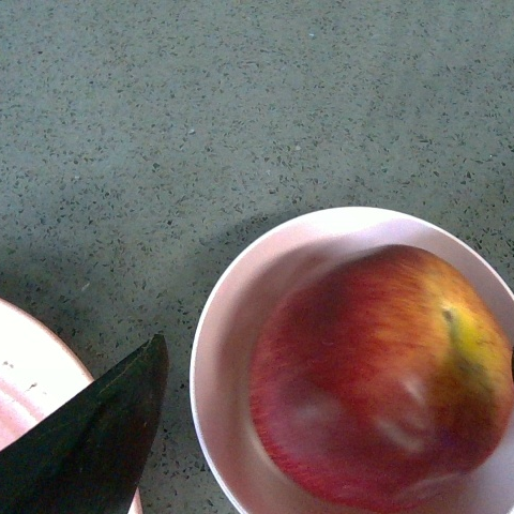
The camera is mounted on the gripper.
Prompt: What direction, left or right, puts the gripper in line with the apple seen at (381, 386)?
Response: Right

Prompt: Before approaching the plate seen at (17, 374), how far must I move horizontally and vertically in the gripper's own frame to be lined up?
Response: 12.0 cm left / 5.4 cm down

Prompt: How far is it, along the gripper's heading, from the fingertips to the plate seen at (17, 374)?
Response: 4.7 cm

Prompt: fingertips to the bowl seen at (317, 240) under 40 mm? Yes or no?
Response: No

